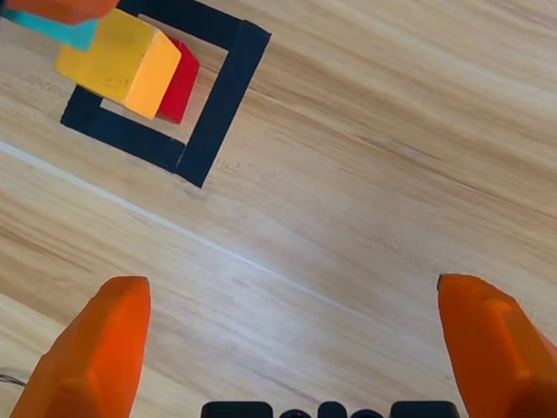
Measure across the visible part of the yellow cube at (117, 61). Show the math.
Real span ≈ 3.8 cm
Edges: (102, 94), (138, 19)
Span in the image = √((138 − 102)² + (94 − 19)²) = 83 px
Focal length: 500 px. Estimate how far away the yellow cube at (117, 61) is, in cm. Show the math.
Distance = focal length × real span ÷ span in the image = 500 × 3.8 ÷ 83 = 22.9 cm
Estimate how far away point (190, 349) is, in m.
0.32
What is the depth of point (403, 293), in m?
0.30
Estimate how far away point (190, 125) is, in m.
0.31
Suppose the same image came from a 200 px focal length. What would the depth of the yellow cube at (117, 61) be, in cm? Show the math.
Distance = focal length × real span ÷ span in the image = 200 × 3.8 ÷ 83 = 9.2 cm
